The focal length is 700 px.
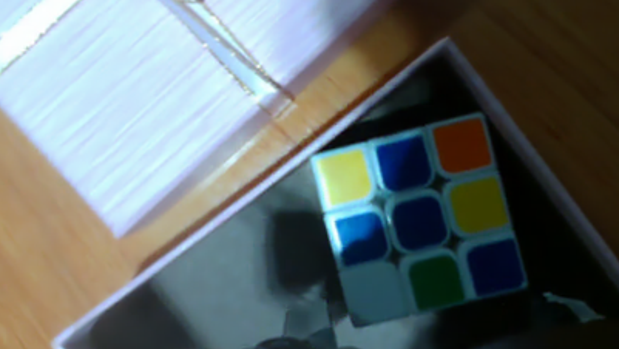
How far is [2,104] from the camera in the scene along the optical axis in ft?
0.79

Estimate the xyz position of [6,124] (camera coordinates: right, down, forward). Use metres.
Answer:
(-0.120, -0.020, 0.277)

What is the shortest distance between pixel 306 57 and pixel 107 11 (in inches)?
2.75

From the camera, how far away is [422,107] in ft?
0.72

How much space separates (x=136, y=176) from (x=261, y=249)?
58mm

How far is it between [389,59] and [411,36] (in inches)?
0.47

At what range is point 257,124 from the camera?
0.838ft

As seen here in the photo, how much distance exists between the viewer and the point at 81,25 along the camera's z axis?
0.784ft

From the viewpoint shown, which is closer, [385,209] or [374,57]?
[385,209]

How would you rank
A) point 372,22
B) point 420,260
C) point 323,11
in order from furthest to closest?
point 372,22, point 323,11, point 420,260

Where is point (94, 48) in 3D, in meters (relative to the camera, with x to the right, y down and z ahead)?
(-0.074, -0.043, 0.239)

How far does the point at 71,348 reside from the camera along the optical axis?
20.5 centimetres

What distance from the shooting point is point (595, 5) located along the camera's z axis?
0.26 m

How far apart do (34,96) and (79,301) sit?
0.283ft

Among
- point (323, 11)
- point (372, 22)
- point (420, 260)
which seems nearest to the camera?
point (420, 260)

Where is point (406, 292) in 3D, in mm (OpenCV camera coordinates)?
(30, 36, 214)

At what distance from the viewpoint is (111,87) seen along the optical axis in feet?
0.79

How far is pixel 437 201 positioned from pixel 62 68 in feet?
0.44

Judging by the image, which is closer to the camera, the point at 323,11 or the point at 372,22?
the point at 323,11

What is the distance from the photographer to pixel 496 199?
21.1 cm

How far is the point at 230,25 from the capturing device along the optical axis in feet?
0.78

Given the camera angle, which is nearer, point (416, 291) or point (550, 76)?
point (416, 291)
